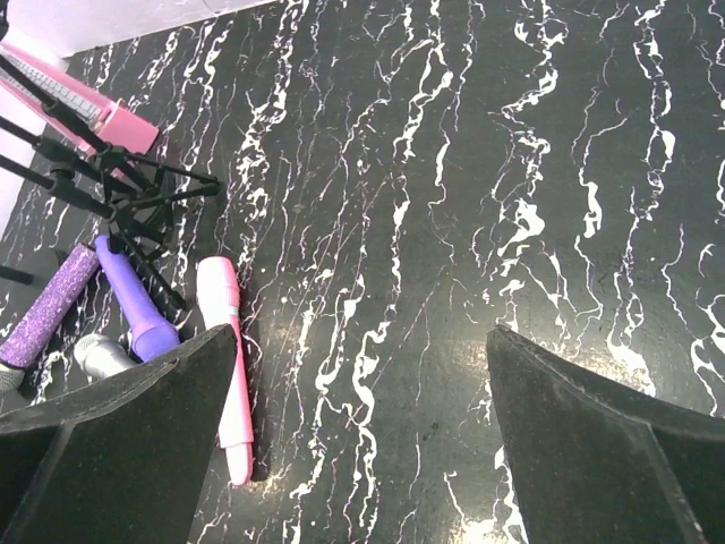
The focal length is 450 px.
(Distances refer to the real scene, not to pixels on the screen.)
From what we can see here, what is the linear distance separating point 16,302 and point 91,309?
0.575ft

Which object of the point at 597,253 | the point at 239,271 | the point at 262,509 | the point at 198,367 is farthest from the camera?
the point at 239,271

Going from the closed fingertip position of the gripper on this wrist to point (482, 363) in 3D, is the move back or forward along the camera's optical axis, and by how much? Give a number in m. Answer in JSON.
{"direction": "forward", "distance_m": 0.234}

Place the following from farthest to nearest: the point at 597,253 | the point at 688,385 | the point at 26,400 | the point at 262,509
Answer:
the point at 26,400 > the point at 262,509 > the point at 597,253 > the point at 688,385

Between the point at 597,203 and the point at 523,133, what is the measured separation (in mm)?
101

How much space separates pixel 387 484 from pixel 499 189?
0.943 ft

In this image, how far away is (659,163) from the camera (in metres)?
0.37

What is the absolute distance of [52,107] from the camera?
492 millimetres

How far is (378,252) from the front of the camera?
1.493ft

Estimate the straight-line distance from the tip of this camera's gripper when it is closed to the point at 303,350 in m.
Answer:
0.32

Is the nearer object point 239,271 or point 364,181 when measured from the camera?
point 364,181

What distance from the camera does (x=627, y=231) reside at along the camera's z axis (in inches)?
14.49

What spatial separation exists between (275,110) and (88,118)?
0.843 feet

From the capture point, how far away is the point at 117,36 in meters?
0.78

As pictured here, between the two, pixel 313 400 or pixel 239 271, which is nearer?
pixel 313 400

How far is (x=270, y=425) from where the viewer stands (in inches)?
17.55

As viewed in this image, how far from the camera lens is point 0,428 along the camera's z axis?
65 millimetres

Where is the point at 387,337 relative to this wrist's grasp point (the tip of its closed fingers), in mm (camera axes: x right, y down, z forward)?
(25, 38, 275)

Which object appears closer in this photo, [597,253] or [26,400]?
[597,253]

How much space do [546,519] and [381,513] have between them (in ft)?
1.04

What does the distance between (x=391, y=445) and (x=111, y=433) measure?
13.59 inches

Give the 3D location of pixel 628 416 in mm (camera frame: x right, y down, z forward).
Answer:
(45, 24, 74)

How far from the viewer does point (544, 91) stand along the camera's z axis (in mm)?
436

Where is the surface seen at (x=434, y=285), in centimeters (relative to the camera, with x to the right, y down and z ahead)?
(6.7, 0.8, 42.1)

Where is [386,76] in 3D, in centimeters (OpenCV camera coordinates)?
(2.8, -23.5, 52.1)

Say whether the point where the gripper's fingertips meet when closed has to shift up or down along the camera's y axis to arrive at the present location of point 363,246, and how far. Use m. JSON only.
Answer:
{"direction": "up", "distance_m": 0.051}

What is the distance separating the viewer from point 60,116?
0.50 meters
